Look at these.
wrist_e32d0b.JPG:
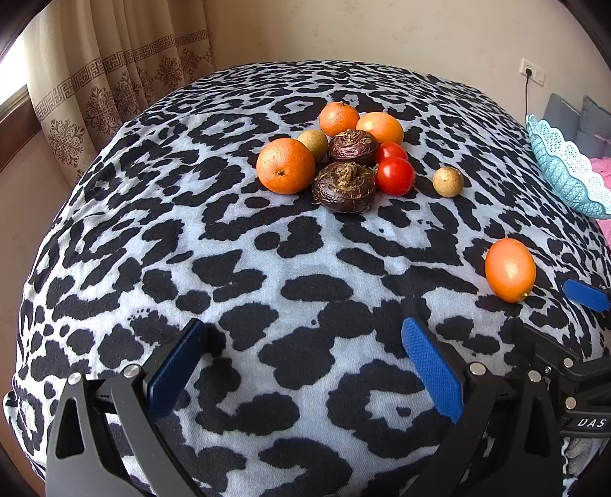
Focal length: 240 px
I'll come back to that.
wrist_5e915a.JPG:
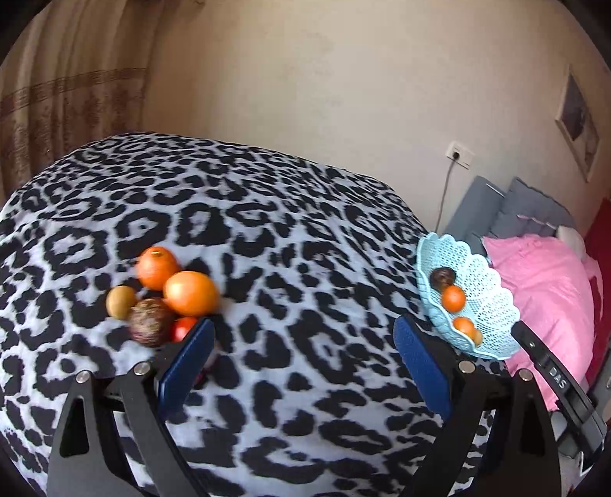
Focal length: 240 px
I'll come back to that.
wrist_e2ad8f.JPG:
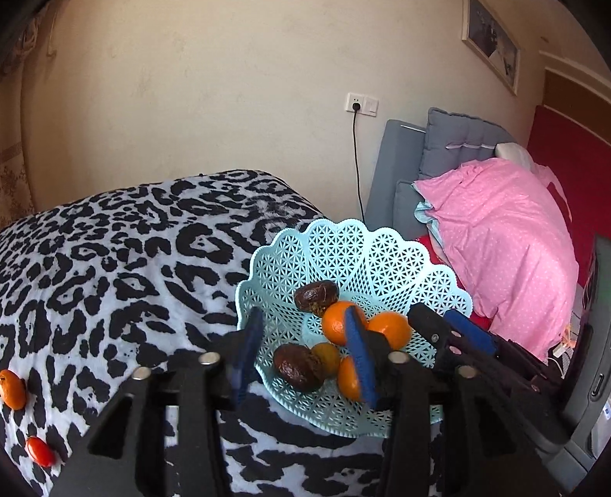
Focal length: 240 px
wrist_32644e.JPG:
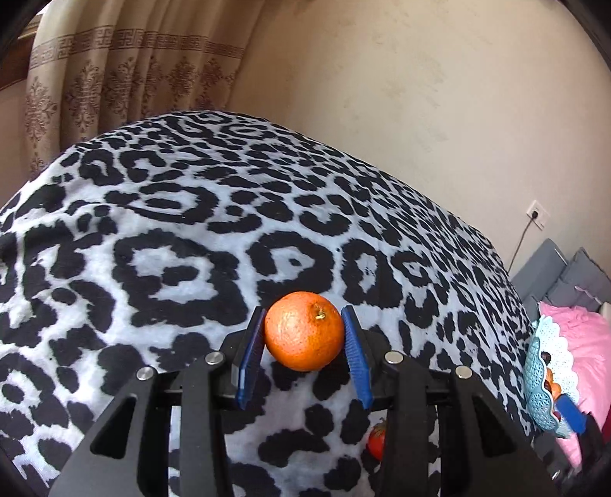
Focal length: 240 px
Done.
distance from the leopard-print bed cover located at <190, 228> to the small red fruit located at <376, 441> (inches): 7.4
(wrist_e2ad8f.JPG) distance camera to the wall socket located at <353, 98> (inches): 36.1
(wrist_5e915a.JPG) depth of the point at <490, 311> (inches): 11.5
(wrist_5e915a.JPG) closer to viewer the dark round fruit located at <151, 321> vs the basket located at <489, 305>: dark round fruit
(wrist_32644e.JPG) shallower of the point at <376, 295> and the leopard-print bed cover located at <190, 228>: leopard-print bed cover located at <190, 228>
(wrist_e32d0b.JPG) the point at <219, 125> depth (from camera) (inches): 9.2
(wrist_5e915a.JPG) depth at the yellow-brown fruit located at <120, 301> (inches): 5.5
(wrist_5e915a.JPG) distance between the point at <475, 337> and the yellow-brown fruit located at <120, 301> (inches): 15.1
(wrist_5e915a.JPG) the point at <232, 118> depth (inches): 34.3
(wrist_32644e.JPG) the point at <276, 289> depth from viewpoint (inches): 6.4
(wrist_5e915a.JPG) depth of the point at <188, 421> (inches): 4.6
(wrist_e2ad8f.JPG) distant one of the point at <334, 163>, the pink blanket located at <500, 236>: point at <334, 163>
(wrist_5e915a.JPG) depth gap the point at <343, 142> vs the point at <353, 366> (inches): 30.2
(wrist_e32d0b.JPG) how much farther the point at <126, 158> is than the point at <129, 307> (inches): 3.6
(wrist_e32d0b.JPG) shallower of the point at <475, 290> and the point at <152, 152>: point at <475, 290>
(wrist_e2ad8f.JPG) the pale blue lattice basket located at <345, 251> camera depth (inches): 10.5
